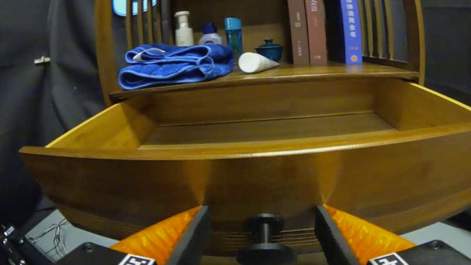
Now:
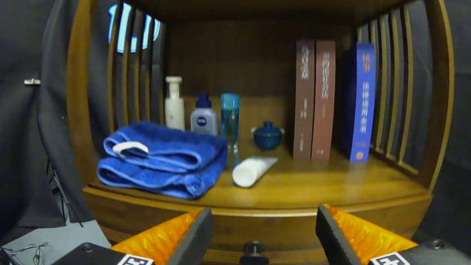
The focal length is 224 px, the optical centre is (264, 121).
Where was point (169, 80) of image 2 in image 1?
[178, 14]
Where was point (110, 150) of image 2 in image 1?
[131, 59]
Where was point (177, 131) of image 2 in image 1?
[189, 47]
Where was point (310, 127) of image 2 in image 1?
[305, 35]
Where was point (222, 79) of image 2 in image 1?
[224, 16]
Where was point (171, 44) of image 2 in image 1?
out of view
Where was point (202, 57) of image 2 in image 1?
[205, 0]
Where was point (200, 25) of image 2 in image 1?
out of view
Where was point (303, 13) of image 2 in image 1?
out of view
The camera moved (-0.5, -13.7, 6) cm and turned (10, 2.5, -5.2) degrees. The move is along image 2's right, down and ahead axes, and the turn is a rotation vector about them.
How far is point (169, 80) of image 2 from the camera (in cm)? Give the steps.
Same point in image 1: (178, 14)
Lens distortion: too large to triangulate
Depth ≈ 45.0 cm
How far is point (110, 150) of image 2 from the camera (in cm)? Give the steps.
Same point in image 1: (131, 59)
Lens distortion: too large to triangulate
Depth ≈ 27.6 cm
